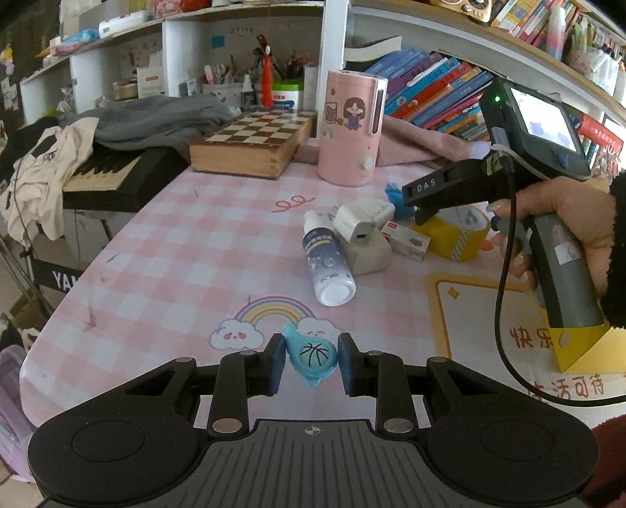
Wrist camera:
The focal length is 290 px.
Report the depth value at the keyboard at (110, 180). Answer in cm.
37.8 cm.
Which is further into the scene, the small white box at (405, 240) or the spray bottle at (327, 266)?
The small white box.
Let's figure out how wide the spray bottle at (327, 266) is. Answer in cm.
3.1 cm.
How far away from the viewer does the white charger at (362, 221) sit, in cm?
25.5 cm.
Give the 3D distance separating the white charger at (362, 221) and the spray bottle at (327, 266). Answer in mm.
54 mm.
